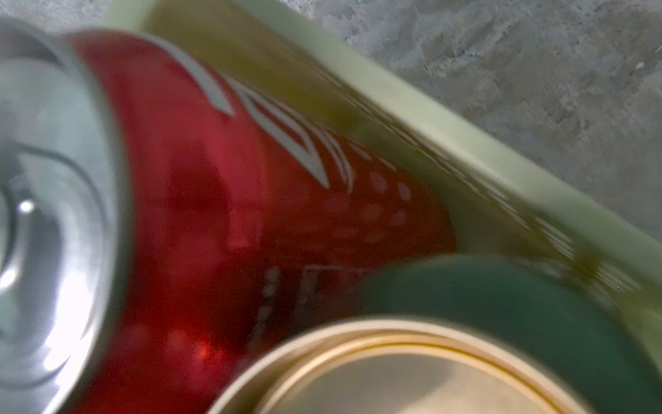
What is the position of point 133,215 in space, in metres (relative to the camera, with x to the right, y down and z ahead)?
(-0.024, 0.001, 0.071)

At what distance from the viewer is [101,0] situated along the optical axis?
0.26m

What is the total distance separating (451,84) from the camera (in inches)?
6.71

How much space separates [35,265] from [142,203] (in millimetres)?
16

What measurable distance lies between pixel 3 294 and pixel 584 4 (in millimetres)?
166

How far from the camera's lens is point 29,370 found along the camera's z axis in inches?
2.94

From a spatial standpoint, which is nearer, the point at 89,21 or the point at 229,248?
the point at 229,248

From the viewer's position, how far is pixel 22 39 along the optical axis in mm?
80

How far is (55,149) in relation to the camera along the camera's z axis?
77 mm

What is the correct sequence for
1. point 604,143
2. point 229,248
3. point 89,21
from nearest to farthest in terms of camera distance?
point 229,248 < point 604,143 < point 89,21

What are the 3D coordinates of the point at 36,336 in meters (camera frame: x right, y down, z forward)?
(-0.036, 0.016, 0.074)

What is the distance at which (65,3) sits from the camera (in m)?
0.28

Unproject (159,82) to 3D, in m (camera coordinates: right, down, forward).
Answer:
(-0.023, -0.016, 0.080)

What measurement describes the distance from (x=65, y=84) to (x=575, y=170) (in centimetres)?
13.1

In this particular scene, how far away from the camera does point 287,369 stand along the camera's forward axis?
0.07m

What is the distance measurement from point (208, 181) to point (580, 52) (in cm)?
13.2

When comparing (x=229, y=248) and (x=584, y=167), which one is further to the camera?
(x=584, y=167)

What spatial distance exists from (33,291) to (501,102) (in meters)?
0.14

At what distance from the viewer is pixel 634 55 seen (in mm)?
140

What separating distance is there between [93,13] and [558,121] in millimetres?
218

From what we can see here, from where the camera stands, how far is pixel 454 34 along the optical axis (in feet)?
0.57

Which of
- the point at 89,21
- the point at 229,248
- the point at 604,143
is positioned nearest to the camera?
the point at 229,248
